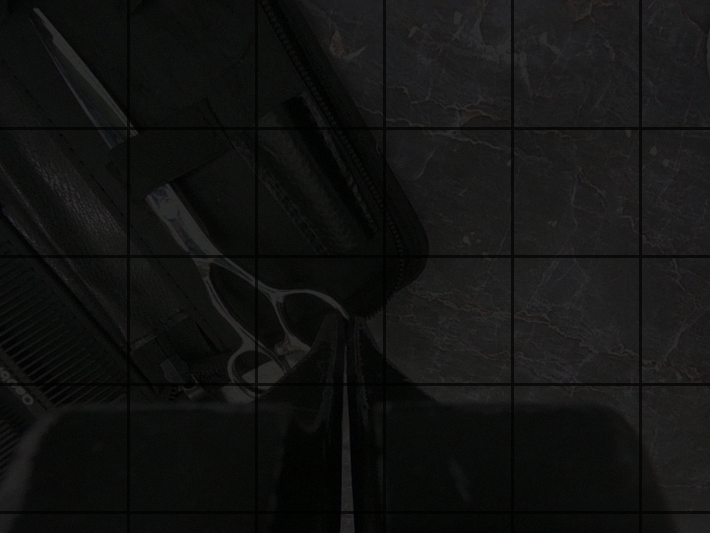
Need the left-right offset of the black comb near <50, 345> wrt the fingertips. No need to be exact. Estimate: 115 millimetres left.
